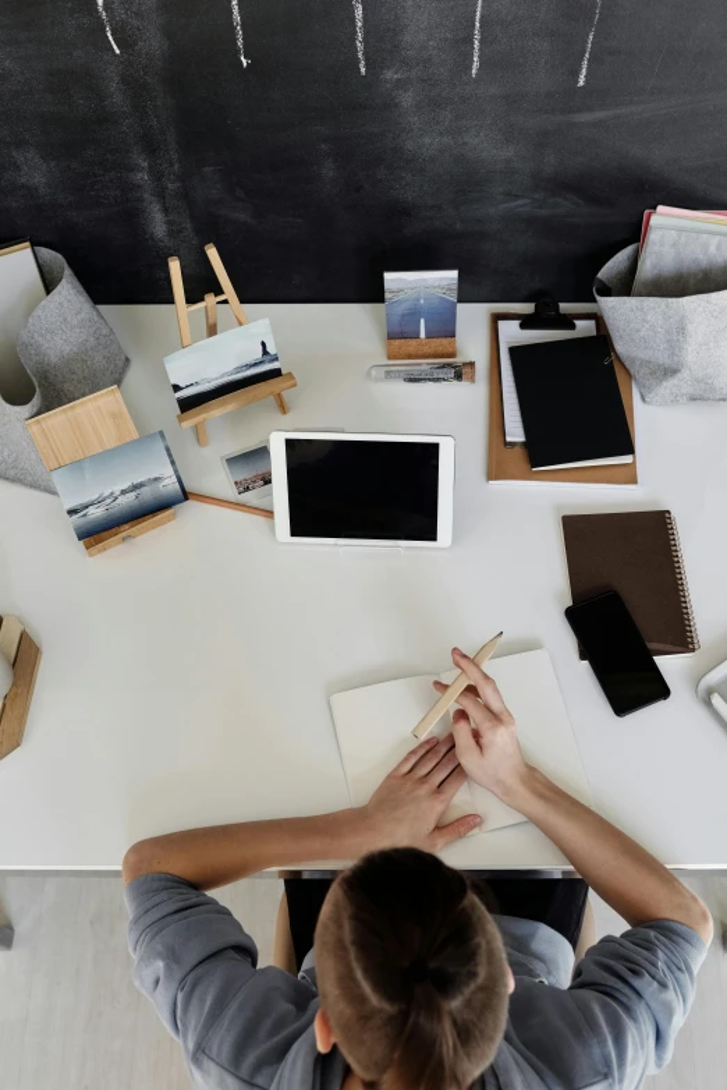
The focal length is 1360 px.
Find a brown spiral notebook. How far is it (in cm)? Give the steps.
Location: (635, 573)
Edge pixels: (582, 515), (698, 648)
Apparent size = sqrt((698 - 582)^2 + (648 - 515)^2) = 176 px
Actual size: about 22.6 cm
Distance = focal length * actual size / apparent size = 1360 * 22.6 / 176 = 174.6 cm
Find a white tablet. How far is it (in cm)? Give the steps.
Location: (362, 488)
Edge pixels: (273, 484), (453, 492)
Apparent size = sqrt((453 - 273)^2 + (492 - 484)^2) = 180 px
Actual size: about 22.8 cm
Distance = focal length * actual size / apparent size = 1360 * 22.8 / 180 = 172.3 cm
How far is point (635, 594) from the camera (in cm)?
171.8
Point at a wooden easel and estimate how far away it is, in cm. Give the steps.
Location: (212, 329)
Edge pixels: (206, 244), (236, 407)
Apparent size = sqrt((236 - 206)^2 + (407 - 244)^2) = 166 px
Actual size: about 22.2 cm
Distance = focal length * actual size / apparent size = 1360 * 22.2 / 166 = 181.9 cm
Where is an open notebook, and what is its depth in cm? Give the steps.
Location: (414, 697)
Edge pixels: (336, 733), (573, 733)
Apparent size = 573 - 336 = 237 px
Actual size: about 28.4 cm
Distance = focal length * actual size / apparent size = 1360 * 28.4 / 237 = 163.0 cm
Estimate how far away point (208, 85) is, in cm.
178.2
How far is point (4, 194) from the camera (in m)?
1.914
